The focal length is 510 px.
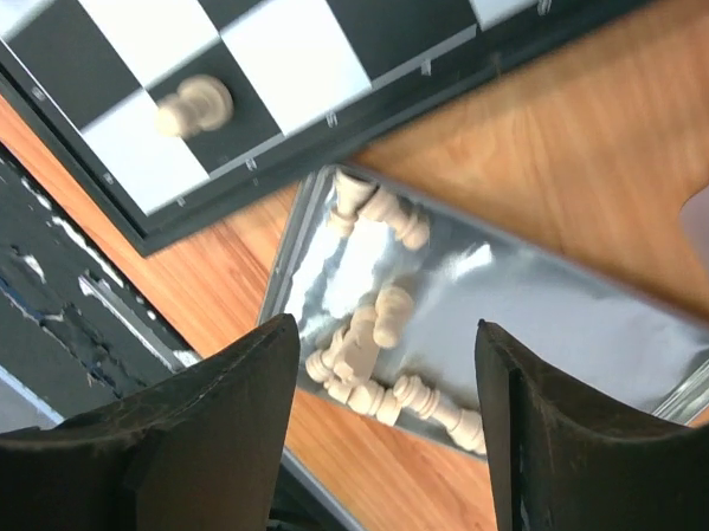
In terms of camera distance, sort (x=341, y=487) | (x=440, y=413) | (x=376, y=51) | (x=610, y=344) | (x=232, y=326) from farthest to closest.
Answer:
(x=341, y=487), (x=232, y=326), (x=440, y=413), (x=610, y=344), (x=376, y=51)

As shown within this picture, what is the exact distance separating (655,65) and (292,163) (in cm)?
12.4

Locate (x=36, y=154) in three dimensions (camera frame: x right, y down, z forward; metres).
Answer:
(-0.136, -0.048, 0.232)

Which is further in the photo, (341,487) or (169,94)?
(341,487)

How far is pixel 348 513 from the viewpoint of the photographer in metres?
0.327

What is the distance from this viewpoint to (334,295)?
0.232 metres

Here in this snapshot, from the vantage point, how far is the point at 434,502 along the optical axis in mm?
301

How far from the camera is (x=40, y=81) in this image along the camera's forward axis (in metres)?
0.188

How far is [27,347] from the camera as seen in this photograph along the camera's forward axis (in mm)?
301

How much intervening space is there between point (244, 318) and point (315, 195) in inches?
3.35

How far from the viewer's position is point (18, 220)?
0.256m

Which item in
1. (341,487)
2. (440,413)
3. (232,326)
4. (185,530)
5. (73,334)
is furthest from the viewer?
(341,487)

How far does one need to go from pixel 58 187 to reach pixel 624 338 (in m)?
0.258

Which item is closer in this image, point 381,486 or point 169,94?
point 169,94

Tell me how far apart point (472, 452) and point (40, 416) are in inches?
10.61

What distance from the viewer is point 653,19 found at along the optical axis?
0.484 ft

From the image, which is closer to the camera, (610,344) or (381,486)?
(610,344)

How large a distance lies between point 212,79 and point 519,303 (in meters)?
0.145

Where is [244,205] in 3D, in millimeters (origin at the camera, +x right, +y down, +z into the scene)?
(-40, -22, 194)

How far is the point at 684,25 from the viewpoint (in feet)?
0.479

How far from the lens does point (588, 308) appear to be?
20.5 centimetres

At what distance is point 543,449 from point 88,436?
0.195 feet

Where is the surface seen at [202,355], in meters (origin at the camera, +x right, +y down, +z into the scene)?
(-0.079, 0.048, 0.277)
